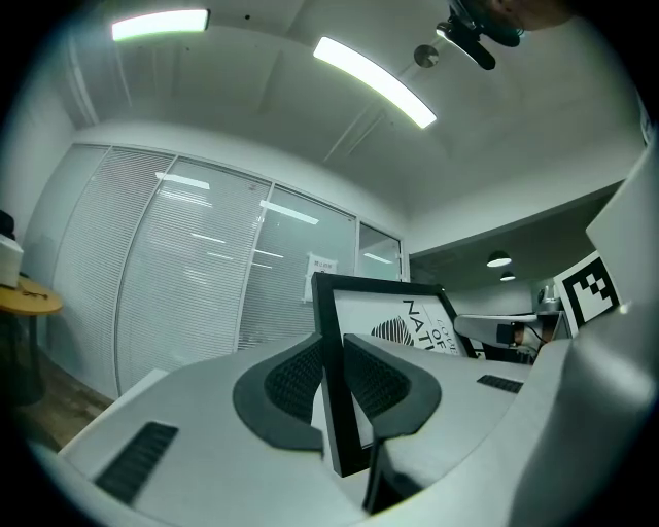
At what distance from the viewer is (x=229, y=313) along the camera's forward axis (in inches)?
42.02

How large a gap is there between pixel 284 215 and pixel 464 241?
90.56 inches

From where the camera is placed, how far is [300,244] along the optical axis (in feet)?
4.93

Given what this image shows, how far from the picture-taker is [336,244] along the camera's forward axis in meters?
1.72

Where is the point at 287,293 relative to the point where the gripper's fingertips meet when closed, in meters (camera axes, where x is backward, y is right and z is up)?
(-1.239, -0.386, -0.240)

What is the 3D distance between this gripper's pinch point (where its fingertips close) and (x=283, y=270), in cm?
133.4

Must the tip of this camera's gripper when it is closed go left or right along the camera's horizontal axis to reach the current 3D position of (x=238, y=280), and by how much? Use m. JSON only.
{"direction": "left", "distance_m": 0.755}

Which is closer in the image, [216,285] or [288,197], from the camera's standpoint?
[216,285]

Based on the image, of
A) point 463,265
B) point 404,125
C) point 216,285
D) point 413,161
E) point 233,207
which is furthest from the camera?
point 463,265

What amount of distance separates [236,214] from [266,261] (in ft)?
1.69

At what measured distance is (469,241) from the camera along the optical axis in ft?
5.53

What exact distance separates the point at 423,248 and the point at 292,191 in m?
2.04

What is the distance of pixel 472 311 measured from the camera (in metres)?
4.24

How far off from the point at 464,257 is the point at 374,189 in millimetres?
4280

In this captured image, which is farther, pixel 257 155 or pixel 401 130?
pixel 401 130

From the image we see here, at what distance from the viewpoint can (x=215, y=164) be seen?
1.18m

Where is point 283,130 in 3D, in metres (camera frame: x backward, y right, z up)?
(-1.663, -0.617, 1.747)

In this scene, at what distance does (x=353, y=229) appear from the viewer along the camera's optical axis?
1.90 metres

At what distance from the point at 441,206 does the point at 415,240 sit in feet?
2.23

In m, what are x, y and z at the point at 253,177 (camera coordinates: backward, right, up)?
(-1.370, -0.770, 0.848)

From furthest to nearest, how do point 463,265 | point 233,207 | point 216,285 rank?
point 463,265 → point 233,207 → point 216,285

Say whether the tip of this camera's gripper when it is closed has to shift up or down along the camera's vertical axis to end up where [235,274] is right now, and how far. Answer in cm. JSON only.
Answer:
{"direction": "down", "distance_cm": 5.4}

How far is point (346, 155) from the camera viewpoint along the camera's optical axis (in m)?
1.95

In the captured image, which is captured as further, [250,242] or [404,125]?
[404,125]

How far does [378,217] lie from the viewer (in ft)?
7.21

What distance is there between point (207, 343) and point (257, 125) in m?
2.43

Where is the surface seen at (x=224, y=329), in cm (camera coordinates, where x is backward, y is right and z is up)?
(-102.1, -81.9, -53.7)
